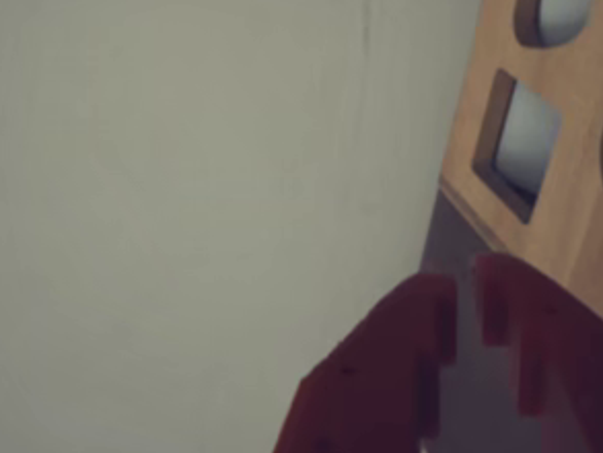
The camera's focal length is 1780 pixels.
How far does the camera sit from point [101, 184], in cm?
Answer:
34.5 cm.
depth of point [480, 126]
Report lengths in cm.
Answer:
30.3 cm.
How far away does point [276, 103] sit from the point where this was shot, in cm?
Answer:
33.0 cm.
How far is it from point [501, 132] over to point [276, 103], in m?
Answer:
0.048 m.
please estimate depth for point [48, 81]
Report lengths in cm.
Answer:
34.3 cm.
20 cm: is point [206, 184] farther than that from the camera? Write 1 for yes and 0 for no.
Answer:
1
